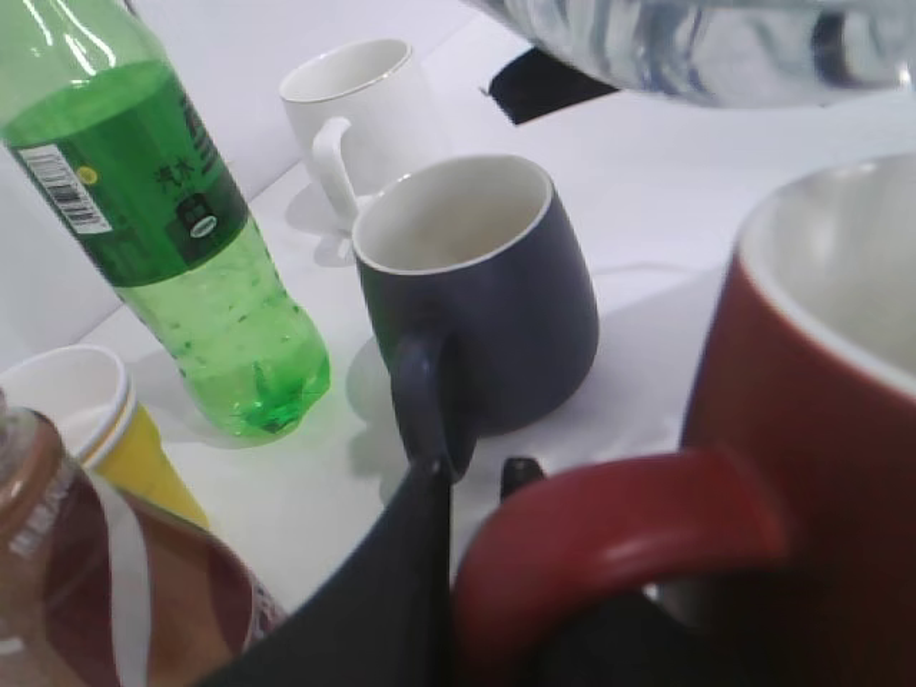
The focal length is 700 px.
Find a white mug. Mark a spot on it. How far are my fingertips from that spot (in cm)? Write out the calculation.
Where the fingertips would meet: pixel (474, 526), depth: about 12.0 cm
White mug: pixel (361, 110), depth: about 38.2 cm
Ahead = object depth - fingertip depth = 38.2 - 12.0 = 26.2 cm
Right of the fingertips: about -5.5 cm
Down from the fingertips: about -14.8 cm
Total distance = sqrt(ahead^2 + right^2 + down^2) = sqrt(26.2^2 + (-5.5)^2 + (-14.8)^2) = 30.6 cm
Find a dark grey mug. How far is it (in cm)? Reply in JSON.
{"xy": [478, 292], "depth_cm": 23.5}
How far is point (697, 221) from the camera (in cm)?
35.2
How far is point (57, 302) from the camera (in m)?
0.419
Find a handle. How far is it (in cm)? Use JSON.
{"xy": [587, 536], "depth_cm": 6.6}
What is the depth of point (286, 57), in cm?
52.7
